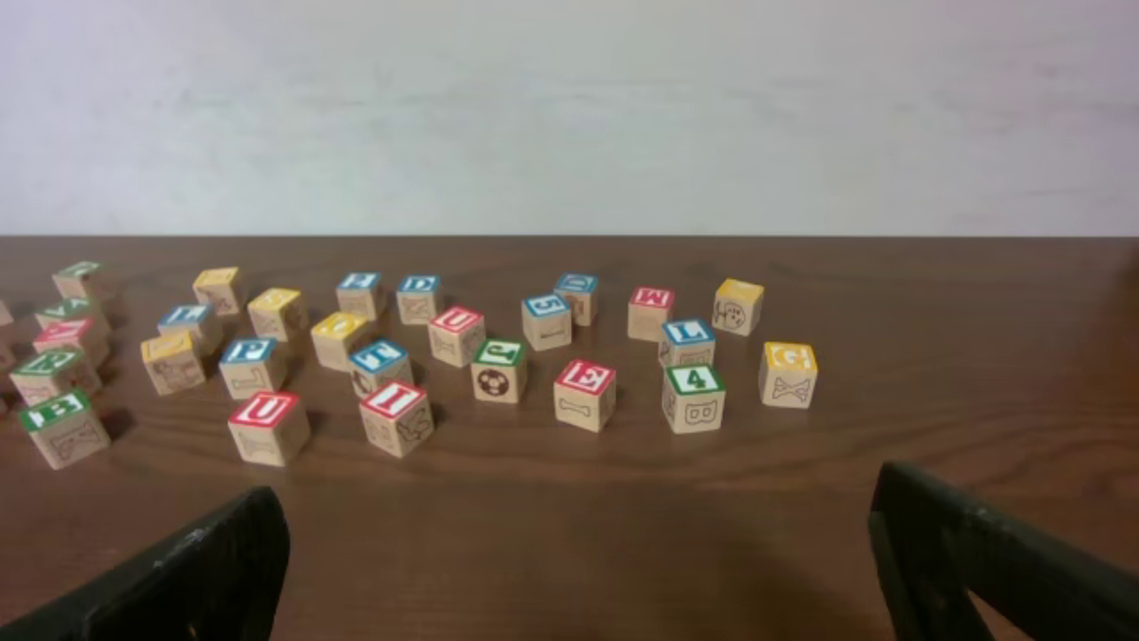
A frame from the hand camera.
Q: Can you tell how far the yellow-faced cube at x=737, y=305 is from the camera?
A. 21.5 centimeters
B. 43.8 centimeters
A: B
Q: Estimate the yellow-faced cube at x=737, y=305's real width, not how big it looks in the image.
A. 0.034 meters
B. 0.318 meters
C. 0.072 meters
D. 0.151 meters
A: A
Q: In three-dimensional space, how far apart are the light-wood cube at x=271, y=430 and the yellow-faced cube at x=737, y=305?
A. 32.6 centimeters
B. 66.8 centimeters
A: A
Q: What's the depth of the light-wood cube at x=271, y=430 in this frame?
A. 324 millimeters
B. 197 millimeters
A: A
